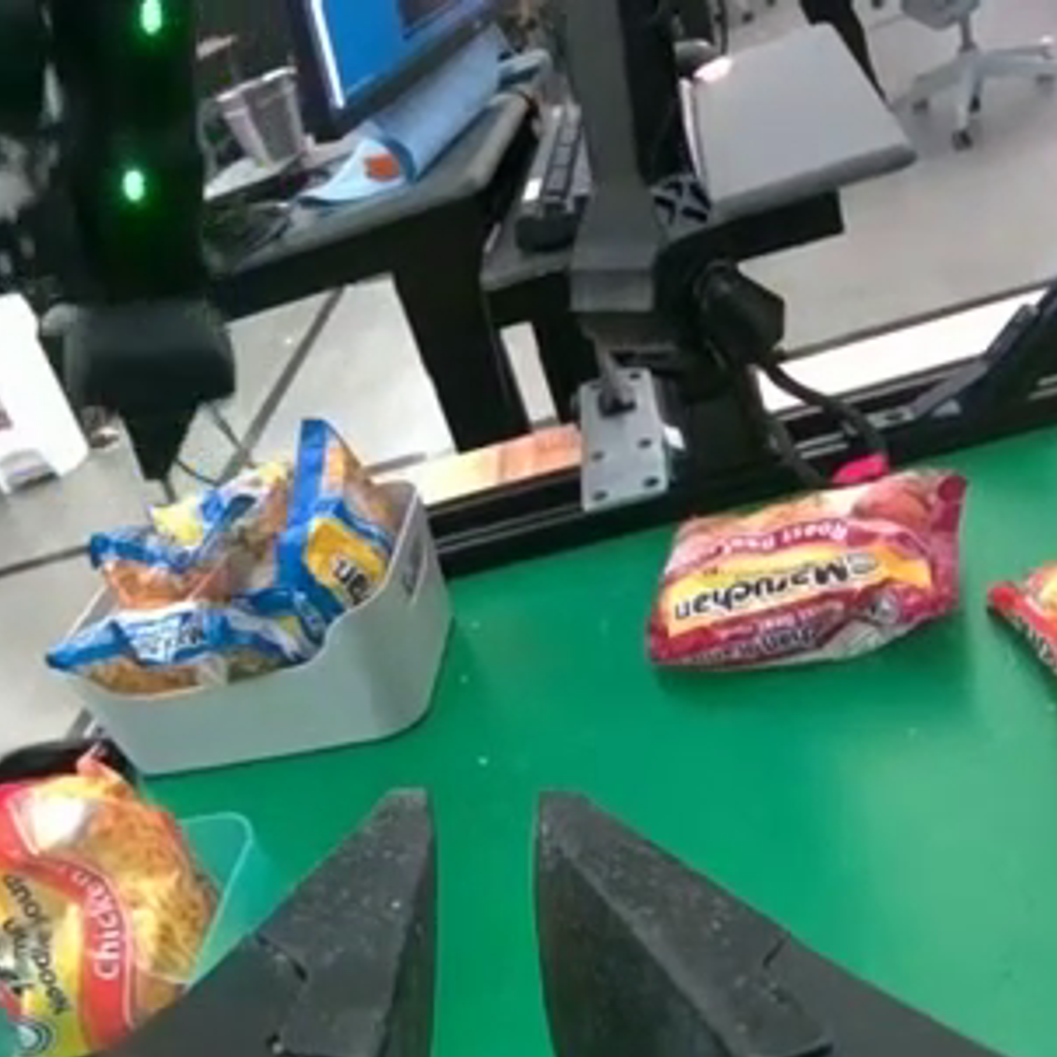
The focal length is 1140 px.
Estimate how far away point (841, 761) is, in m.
0.448
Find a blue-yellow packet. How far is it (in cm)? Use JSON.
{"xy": [337, 544], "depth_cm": 52.8}
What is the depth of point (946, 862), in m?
0.392
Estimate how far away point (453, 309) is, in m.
1.005
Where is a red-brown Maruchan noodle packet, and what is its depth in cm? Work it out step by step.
Location: (803, 579)
Opposite edges: (651, 615), (958, 545)
Apparent size = √((958 − 651)² + (615 − 545)²) = 315 px
Actual size ≈ 13.4 cm
Distance from the camera = focal length × actual size / apparent size = 1140 × 13.4 / 315 = 48.5 cm
